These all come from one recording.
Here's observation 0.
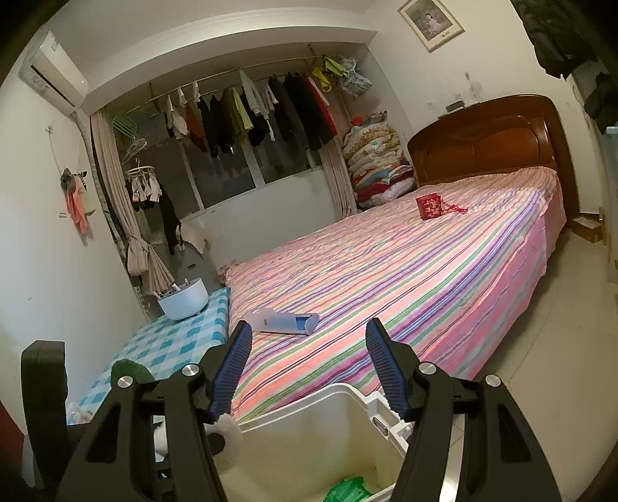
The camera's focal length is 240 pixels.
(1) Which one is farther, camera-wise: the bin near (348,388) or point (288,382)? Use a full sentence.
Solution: Of the bin near (348,388) and point (288,382), the one with the larger depth is point (288,382).
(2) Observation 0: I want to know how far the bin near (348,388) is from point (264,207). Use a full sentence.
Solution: The vector from the bin near (348,388) to point (264,207) has a length of 2.77 m.
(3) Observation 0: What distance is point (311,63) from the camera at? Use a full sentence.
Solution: Point (311,63) sits 2.14 m from the camera.
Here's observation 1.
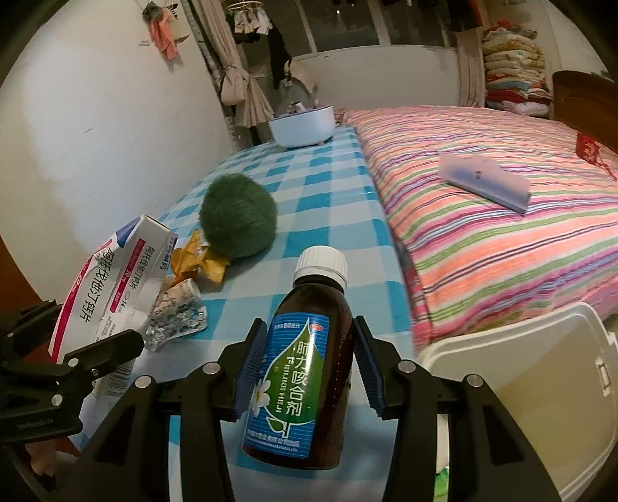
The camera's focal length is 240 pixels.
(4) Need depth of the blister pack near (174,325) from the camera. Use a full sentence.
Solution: The blister pack near (174,325) has a depth from the camera of 0.23 m.
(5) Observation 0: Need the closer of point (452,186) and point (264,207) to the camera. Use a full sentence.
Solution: Of point (452,186) and point (264,207), the camera is closer to point (452,186).
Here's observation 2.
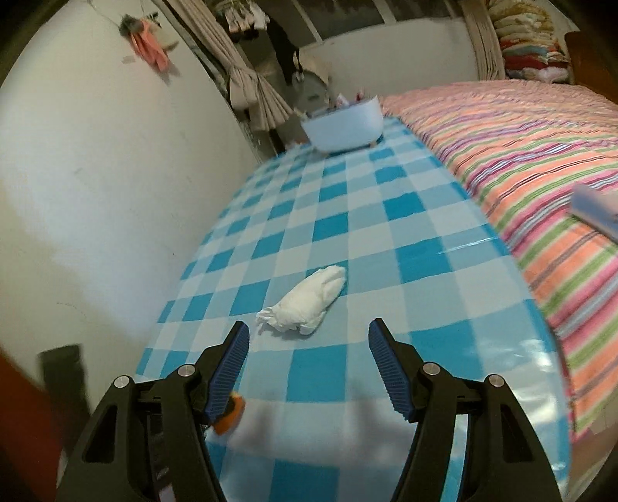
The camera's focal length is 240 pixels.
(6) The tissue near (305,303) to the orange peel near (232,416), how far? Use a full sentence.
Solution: The segment joining the tissue near (305,303) and the orange peel near (232,416) has a length of 0.13 m.
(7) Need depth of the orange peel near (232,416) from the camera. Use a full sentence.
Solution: The orange peel near (232,416) is at a depth of 0.17 m.
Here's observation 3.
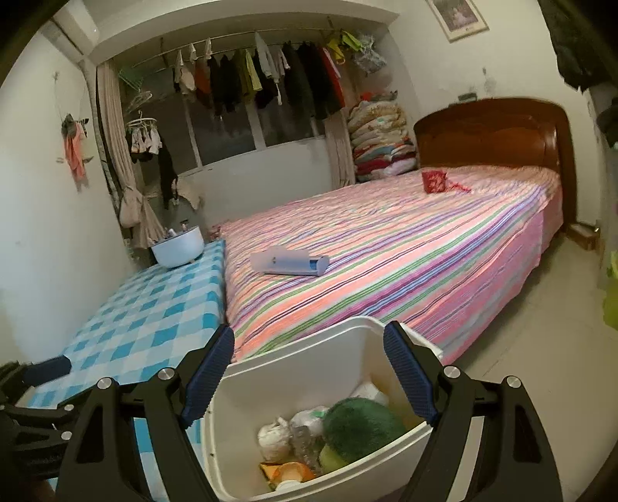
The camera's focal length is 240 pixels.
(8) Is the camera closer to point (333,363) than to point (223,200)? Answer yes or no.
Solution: yes
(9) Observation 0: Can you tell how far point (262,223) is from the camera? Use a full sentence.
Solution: As far as I can tell, point (262,223) is 2.84 m from the camera.
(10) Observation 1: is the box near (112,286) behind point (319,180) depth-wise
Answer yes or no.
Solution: no
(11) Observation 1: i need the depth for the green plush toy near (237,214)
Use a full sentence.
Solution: The green plush toy near (237,214) appears at a camera distance of 0.24 m.
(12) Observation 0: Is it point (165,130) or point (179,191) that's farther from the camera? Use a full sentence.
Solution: Depth comparison of point (165,130) and point (179,191): the farther is point (179,191).
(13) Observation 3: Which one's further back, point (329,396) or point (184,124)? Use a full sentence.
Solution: Comparing point (329,396) with point (184,124), the object at greater depth is point (184,124).
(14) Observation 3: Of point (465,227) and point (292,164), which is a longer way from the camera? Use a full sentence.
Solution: Between point (292,164) and point (465,227), the one that lies farther from the camera is point (292,164).
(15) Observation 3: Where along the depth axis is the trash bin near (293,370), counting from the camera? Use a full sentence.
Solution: From the lens, the trash bin near (293,370) is about 0.27 m away.
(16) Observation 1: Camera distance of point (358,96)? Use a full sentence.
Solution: Looking through the camera, point (358,96) is about 2.03 m away.
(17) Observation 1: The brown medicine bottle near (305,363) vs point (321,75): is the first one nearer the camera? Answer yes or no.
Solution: yes
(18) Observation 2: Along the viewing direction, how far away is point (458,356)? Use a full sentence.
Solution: The distance between the lens and point (458,356) is 0.15 m.
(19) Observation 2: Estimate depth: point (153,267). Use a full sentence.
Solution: The z-distance from the camera to point (153,267) is 0.60 m.
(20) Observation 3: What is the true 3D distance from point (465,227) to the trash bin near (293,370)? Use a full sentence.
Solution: Point (465,227) and the trash bin near (293,370) are 0.51 m apart.
